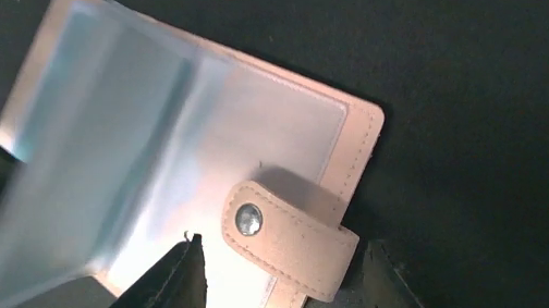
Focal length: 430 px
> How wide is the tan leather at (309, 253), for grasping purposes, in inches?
0.9
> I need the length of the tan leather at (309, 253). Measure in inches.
1.7
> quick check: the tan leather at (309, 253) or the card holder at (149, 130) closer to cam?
tan leather
